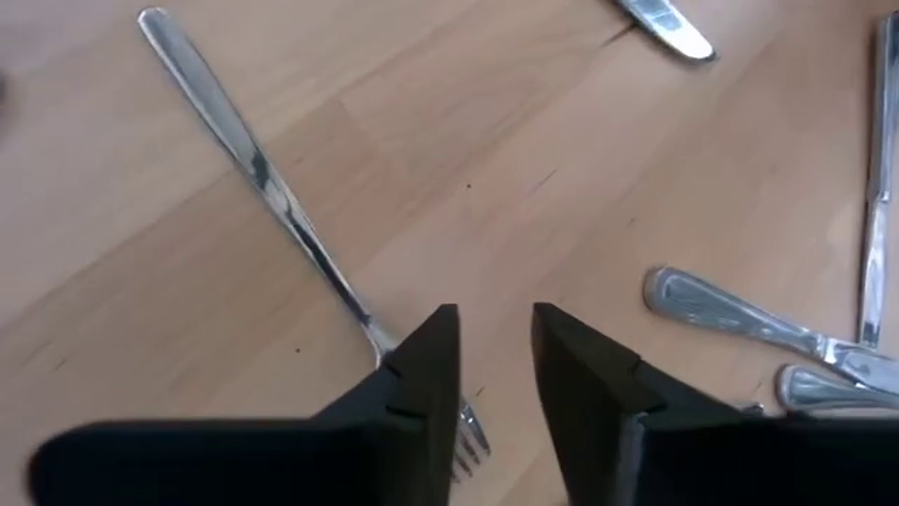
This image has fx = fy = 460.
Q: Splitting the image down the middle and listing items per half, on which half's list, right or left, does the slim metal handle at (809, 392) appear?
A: right
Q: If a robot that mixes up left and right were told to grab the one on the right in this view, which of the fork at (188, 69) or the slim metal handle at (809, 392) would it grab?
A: the fork
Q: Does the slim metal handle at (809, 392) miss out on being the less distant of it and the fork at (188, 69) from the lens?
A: yes
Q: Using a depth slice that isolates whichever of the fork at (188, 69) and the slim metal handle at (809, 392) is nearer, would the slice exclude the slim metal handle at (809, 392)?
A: yes
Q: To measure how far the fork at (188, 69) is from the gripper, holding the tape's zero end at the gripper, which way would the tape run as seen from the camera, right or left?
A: left
